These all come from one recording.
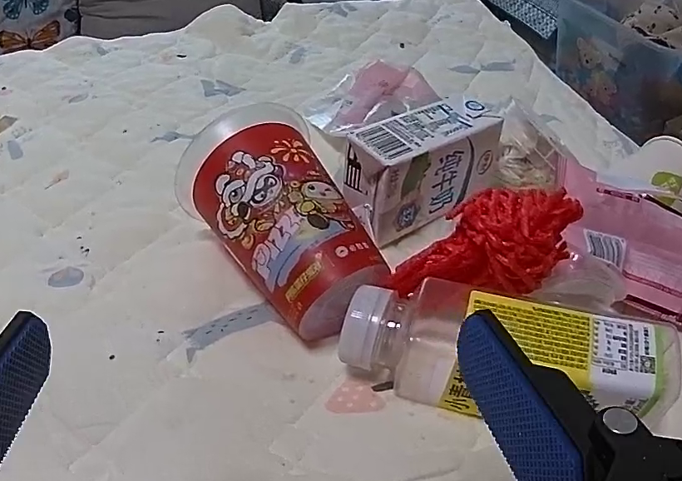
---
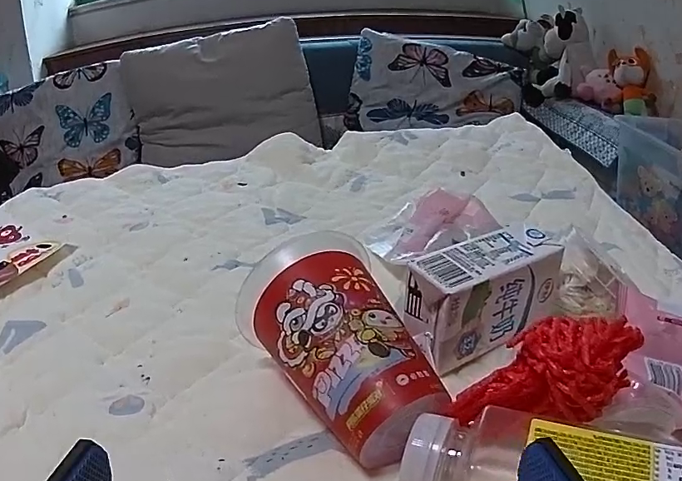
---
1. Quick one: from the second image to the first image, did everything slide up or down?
up
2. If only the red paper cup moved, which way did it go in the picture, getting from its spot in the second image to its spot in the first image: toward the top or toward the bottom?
toward the top
